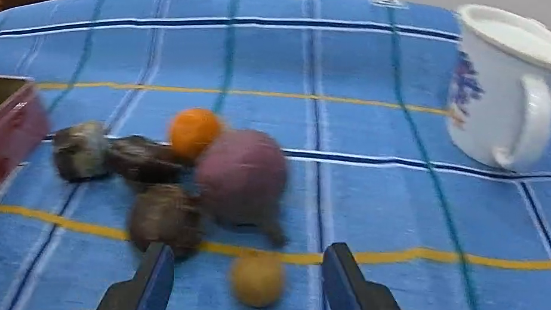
<question>Suppose a calibration error shifted a marker from the small yellow fruit seen at column 257, row 279 to the white mug. In which direction is the shift, left or right?</question>
<answer>Right.</answer>
<question>Wedging a spacer between the small yellow fruit seen at column 257, row 279 and the white mug, should it be placed just left or right of the small yellow fruit seen at column 257, row 279 in the image?</question>
<answer>Right.</answer>
